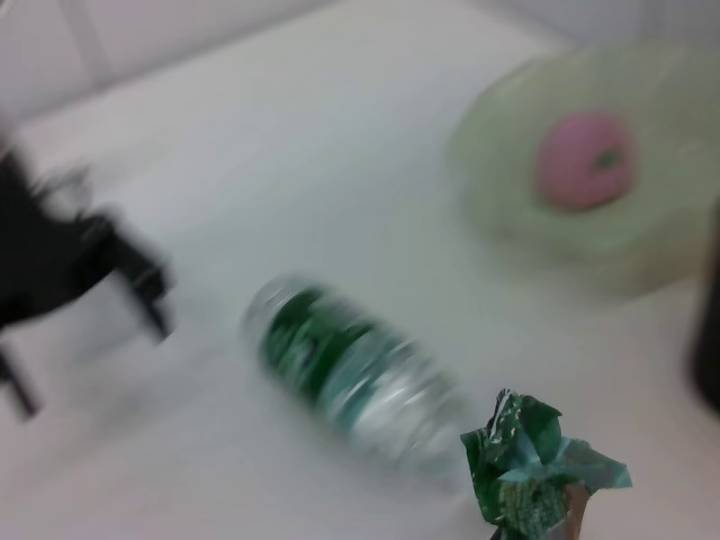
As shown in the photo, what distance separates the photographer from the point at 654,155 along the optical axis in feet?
1.637

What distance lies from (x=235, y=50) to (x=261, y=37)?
0.037 m

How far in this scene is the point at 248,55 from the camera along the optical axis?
78.0 centimetres

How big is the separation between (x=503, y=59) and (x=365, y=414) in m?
0.447

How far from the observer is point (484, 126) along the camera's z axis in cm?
49.1

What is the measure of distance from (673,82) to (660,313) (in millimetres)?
199

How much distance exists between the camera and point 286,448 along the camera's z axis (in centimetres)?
38.2

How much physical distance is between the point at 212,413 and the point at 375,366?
12.8 cm

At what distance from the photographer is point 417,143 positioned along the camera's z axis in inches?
22.96

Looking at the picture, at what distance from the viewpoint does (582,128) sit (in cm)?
45.4

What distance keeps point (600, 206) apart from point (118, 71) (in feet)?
1.920

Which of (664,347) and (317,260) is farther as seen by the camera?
(317,260)

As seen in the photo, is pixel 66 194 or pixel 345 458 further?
pixel 66 194

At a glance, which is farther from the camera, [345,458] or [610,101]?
[610,101]

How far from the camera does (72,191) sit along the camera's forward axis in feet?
2.087

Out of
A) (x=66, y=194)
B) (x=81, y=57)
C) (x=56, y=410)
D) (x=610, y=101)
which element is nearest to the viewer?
(x=56, y=410)

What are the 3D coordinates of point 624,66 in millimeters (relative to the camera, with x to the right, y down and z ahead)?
(193, -154, 517)

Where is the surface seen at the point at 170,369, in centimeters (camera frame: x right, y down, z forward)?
(-12.8, 6.3, 44.4)

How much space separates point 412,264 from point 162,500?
0.216 metres

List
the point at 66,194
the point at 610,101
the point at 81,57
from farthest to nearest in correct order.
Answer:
the point at 81,57
the point at 66,194
the point at 610,101

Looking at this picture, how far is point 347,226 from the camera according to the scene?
51.7 centimetres

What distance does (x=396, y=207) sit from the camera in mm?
523

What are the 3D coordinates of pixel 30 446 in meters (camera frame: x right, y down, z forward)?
(-0.205, 0.106, 0.420)
